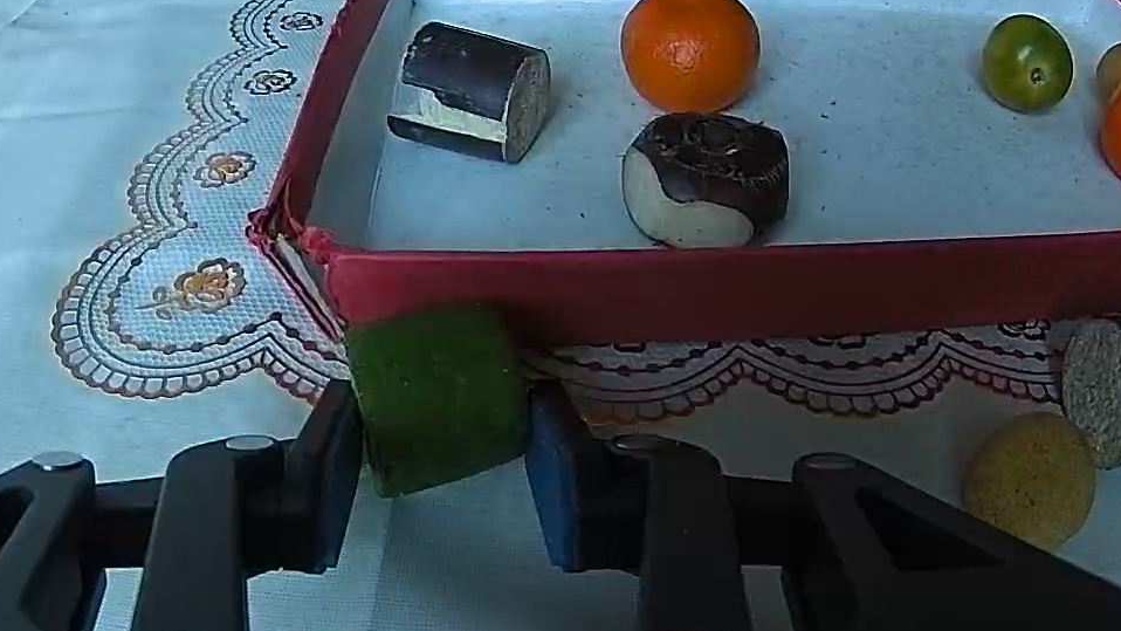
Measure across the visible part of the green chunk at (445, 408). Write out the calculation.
Real size: about 3.0 cm
Opposite edges: (421, 311), (462, 477)
Size in pixels = sqrt((462 - 421)^2 + (477 - 311)^2) = 171 px
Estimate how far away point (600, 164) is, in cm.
24.4
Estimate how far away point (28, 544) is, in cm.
7.3
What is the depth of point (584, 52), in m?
0.30
